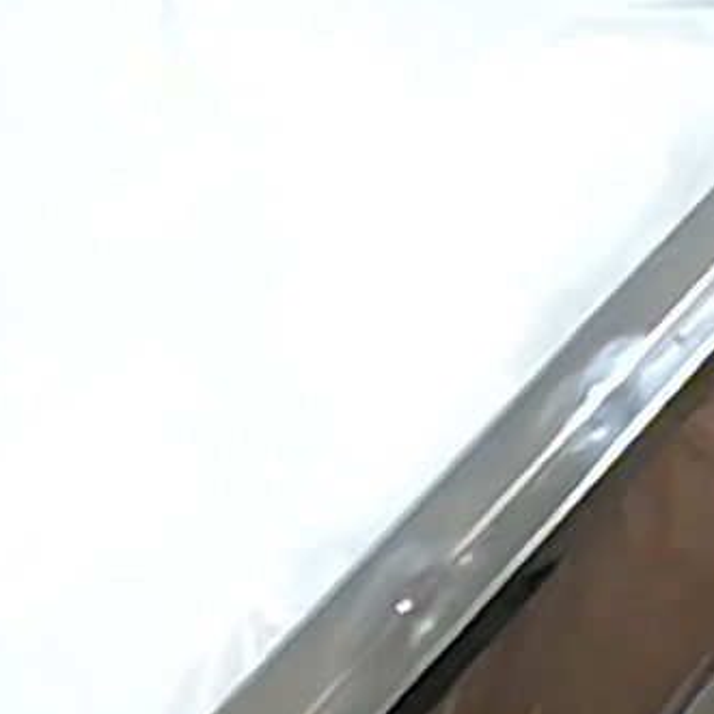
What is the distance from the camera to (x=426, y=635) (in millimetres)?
385

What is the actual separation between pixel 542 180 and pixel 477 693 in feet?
1.532

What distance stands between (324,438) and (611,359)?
90 mm

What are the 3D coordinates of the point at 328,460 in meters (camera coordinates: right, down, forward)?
(-0.008, 0.030, 0.459)

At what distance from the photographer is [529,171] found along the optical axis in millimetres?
504

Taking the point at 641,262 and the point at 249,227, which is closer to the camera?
the point at 641,262

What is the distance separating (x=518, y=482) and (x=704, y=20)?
0.204 m

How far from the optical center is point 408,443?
1.484ft

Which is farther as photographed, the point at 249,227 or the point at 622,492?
the point at 622,492

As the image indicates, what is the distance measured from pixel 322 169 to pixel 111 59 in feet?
0.297

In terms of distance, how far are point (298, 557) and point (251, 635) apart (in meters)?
0.026

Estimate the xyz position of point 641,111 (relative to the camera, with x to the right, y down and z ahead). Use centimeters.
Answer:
(9.2, -8.0, 50.6)

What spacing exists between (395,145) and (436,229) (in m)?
0.038

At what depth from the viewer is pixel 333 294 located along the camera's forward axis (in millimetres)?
499

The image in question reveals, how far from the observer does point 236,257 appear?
0.518 m

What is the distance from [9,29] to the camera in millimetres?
565

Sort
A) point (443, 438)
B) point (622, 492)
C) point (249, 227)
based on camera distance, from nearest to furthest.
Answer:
point (443, 438), point (249, 227), point (622, 492)

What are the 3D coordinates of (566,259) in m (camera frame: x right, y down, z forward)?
(0.063, -0.029, 0.474)

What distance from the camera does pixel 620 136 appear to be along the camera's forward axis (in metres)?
0.504

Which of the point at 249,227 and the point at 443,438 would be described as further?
the point at 249,227

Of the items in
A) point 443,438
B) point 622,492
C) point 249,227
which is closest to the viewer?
point 443,438

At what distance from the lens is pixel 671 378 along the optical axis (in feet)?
1.369

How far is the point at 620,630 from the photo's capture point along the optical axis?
94.4 centimetres
